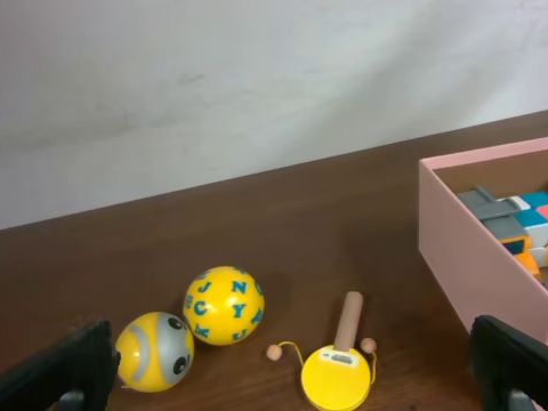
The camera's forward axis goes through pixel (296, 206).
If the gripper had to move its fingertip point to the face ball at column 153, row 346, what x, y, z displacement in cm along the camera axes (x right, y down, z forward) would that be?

[-9.9, 6.5, 16.5]

